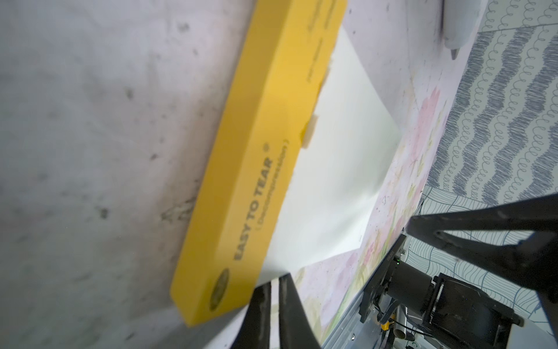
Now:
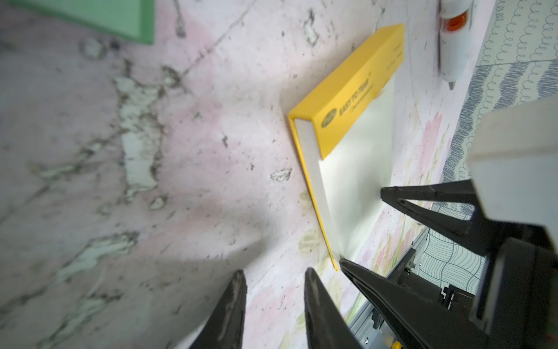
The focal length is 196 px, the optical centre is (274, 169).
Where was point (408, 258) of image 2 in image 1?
[398, 245]
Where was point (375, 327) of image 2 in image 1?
[362, 321]
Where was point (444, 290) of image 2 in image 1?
[434, 279]
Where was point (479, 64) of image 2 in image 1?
[482, 30]
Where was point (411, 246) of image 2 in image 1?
[402, 232]
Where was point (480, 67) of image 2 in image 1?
[481, 34]
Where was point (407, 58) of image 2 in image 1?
[403, 14]
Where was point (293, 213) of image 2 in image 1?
hidden
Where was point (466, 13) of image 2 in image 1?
out of view
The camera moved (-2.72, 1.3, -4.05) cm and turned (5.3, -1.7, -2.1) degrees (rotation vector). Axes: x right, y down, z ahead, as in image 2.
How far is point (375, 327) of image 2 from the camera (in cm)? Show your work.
Same point in image 1: (362, 321)
Lens distortion: small, but non-square pixels can throw off triangulation
Estimated depth ≈ 32.8 cm
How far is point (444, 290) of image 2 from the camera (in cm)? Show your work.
Same point in image 1: (434, 279)
Lens distortion: small, but non-square pixels can throw off triangulation
Estimated depth ≈ 31.7 cm
